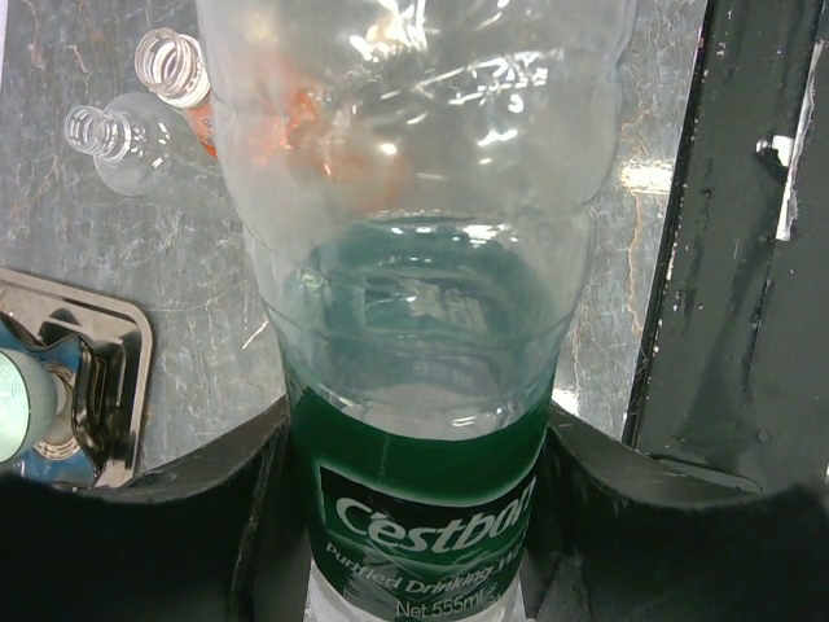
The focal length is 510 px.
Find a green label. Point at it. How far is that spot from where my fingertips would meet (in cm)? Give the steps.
Where the fingertips would meet: pixel (416, 376), depth ~ 14.9 cm
Green label: pixel (419, 521), depth ~ 8.3 cm
Ahead = object depth - fingertip depth = 8.3 - 14.9 = -6.6 cm
Right of the fingertips ~ 0.1 cm
Down from the fingertips ~ 1.6 cm
Straight-line distance = sqrt(ahead**2 + right**2 + down**2) = sqrt((-6.6)**2 + 0.1**2 + 1.6**2) = 6.8 cm
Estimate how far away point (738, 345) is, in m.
0.337
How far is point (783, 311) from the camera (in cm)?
32.8
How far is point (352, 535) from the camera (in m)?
0.089
